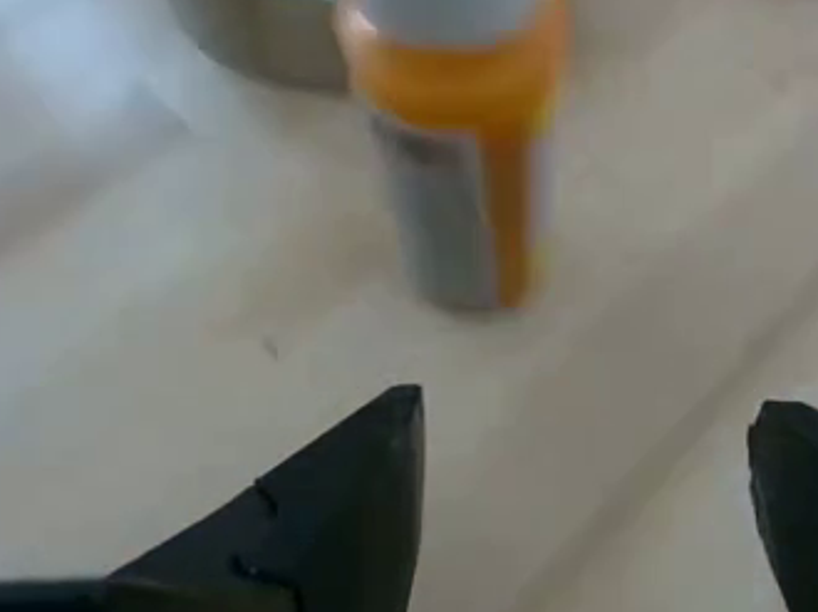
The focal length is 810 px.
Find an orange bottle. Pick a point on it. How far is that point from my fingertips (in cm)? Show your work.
Where the fingertips would meet: pixel (597, 425), depth ~ 11.0 cm
Orange bottle: pixel (452, 6), depth ~ 10.7 cm
Ahead = object depth - fingertip depth = 10.7 - 11.0 = -0.3 cm
Right of the fingertips ~ -2.0 cm
Down from the fingertips ~ -5.6 cm
Straight-line distance = sqrt(ahead**2 + right**2 + down**2) = sqrt((-0.3)**2 + (-2.0)**2 + (-5.6)**2) = 6.0 cm
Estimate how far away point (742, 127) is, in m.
0.200
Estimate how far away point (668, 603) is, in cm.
15.2
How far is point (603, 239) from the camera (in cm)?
18.7
